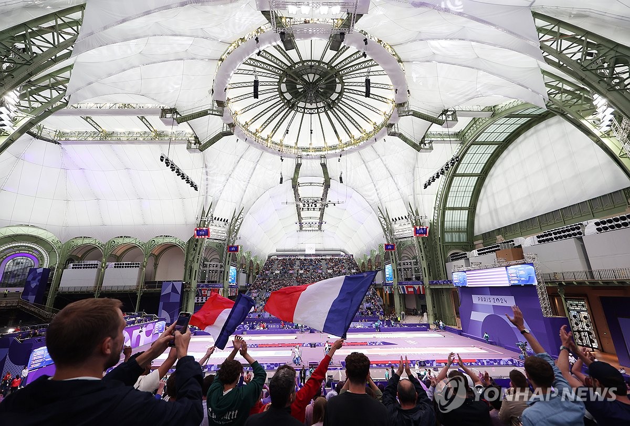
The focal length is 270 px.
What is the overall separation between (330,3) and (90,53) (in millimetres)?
11722

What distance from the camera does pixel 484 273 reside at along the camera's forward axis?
22.6 m

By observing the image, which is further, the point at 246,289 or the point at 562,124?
the point at 246,289

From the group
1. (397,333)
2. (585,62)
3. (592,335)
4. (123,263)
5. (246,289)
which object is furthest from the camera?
(246,289)

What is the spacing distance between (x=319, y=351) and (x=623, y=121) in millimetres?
20574

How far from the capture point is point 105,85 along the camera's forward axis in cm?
1480

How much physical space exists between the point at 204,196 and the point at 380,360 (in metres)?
25.6

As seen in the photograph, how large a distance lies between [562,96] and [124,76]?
2520 centimetres

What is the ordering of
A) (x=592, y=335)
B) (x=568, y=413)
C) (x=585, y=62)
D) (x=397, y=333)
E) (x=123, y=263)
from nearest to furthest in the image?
1. (x=568, y=413)
2. (x=585, y=62)
3. (x=592, y=335)
4. (x=397, y=333)
5. (x=123, y=263)

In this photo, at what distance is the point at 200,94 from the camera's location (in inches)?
738

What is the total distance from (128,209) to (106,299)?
39039mm

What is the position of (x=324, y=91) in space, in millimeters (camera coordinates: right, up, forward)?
(672, 8396, 18594)

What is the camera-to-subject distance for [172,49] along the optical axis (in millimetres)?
14336

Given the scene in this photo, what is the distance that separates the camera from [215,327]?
707 cm

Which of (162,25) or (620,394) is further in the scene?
(162,25)

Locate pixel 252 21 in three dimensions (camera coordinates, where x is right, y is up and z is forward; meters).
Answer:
(-3.27, 10.04, 14.11)

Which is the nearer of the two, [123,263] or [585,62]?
[585,62]

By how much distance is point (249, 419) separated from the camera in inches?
114

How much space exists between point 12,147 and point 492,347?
145ft

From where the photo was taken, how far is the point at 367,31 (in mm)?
15078

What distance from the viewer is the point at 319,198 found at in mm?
35656

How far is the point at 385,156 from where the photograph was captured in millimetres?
28922

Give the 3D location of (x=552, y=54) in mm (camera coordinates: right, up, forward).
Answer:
(9674, 6457, 10938)
